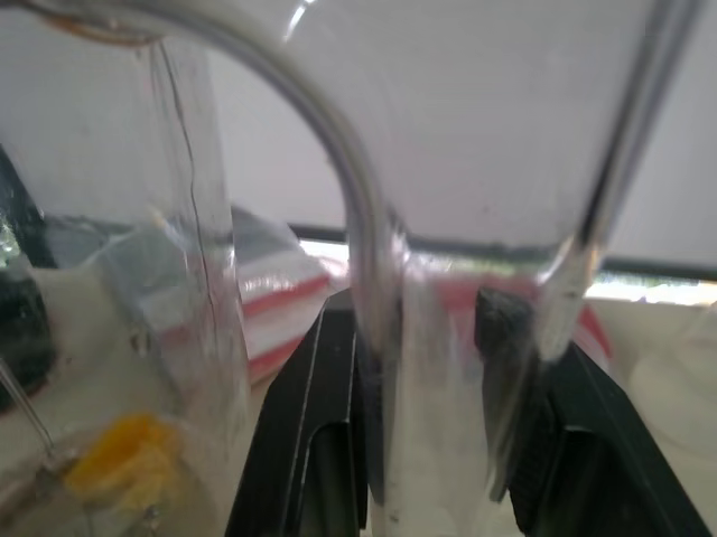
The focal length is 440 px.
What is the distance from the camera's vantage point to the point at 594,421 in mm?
61

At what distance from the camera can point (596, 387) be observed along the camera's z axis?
2.58 inches

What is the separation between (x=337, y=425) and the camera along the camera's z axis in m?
0.06

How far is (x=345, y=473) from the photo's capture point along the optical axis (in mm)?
62

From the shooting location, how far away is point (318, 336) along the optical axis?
0.229 feet

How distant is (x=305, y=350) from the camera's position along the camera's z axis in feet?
0.22

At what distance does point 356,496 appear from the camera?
0.07 meters

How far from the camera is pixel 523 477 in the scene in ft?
0.22

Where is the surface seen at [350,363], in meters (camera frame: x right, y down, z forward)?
(0.000, 0.015, 0.068)

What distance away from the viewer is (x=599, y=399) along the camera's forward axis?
0.06 m

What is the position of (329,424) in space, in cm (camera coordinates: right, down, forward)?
(-0.3, 2.1, 6.0)

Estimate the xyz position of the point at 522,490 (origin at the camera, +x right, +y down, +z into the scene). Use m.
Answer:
(0.026, 0.034, 0.067)
